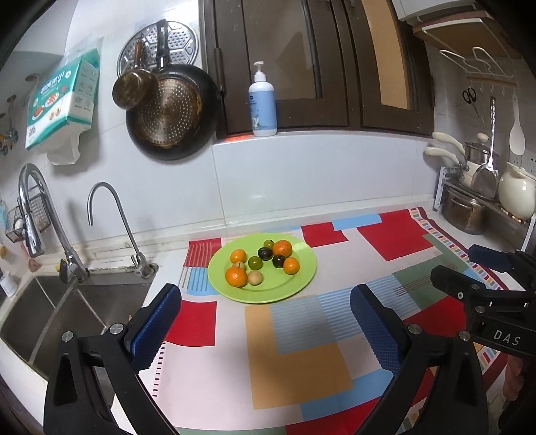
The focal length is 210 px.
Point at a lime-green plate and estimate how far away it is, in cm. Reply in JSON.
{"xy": [278, 286], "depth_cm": 35.9}
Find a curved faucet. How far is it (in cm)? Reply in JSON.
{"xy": [144, 269], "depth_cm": 43.2}
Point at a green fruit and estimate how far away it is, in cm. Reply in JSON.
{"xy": [255, 263], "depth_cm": 40.0}
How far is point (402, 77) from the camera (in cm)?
42.2
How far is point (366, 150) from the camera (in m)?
0.462
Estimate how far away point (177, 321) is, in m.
0.295
